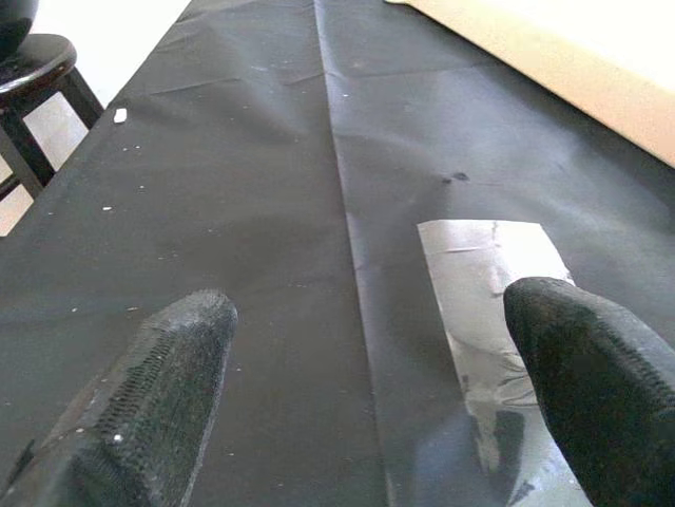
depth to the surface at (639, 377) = 6.2 cm
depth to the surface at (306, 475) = 14.7 cm
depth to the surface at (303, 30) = 45.9 cm
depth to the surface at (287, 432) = 15.8 cm
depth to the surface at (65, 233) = 25.7 cm
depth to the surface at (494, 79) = 34.0 cm
